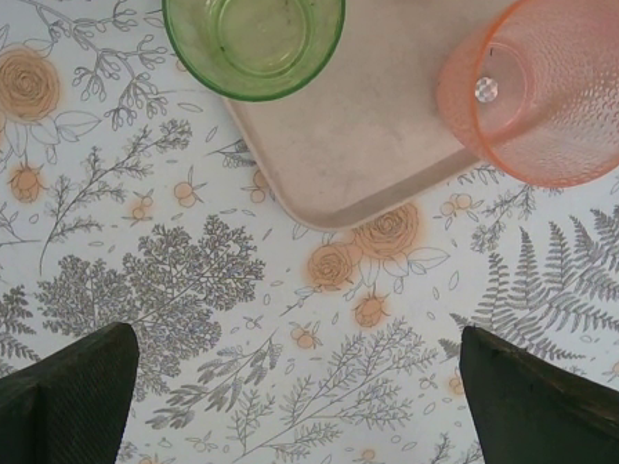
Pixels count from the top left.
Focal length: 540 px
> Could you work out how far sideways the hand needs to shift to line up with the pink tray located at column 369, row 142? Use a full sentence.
Measured left/right from the fingertips, the pink tray located at column 369, row 142 sits 4.1 centimetres to the right.
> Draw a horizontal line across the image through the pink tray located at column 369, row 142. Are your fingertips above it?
No.
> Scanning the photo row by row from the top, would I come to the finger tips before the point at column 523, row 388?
Yes.
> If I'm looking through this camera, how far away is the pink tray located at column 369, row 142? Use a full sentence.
The pink tray located at column 369, row 142 sits 30.9 centimetres from the camera.
